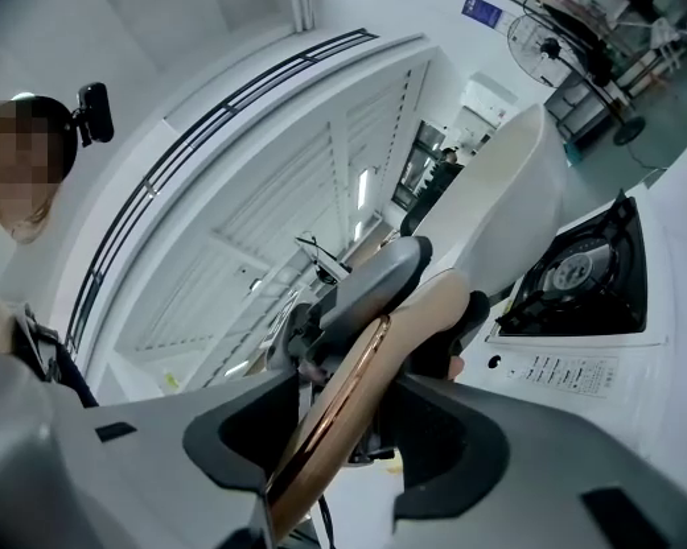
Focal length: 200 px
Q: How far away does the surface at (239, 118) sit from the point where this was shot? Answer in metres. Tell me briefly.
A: 1.38 m.
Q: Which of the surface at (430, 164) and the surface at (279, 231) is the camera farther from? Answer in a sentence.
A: The farther one is the surface at (430, 164).
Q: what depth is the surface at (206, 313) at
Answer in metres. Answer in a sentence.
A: It's about 2.73 m away.
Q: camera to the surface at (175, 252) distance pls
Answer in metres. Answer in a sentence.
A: The camera is 1.38 m from the surface at (175, 252).
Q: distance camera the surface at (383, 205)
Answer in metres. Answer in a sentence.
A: The camera is 4.20 m from the surface at (383, 205).
